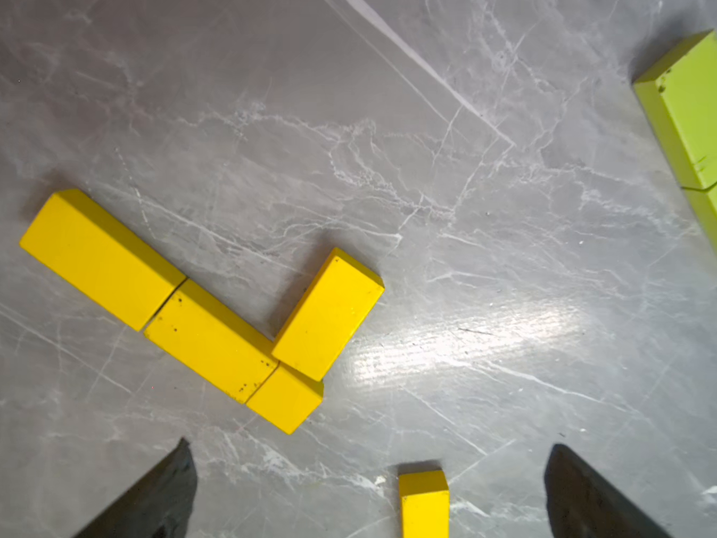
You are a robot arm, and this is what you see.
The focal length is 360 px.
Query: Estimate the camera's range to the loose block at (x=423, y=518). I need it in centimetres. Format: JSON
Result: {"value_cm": 22.6}
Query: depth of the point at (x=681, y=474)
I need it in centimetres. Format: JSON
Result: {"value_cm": 24.7}
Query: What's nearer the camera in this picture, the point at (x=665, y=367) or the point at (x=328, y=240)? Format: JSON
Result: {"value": "point at (x=328, y=240)"}
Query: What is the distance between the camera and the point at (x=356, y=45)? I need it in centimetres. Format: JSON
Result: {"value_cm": 15.5}
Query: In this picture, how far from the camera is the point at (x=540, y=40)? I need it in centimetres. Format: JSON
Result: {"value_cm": 15.7}
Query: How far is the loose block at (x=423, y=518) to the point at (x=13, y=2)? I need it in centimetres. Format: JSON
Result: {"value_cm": 31.4}
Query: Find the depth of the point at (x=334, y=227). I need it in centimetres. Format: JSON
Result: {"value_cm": 18.1}
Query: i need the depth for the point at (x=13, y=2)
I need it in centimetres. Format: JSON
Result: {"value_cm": 14.6}
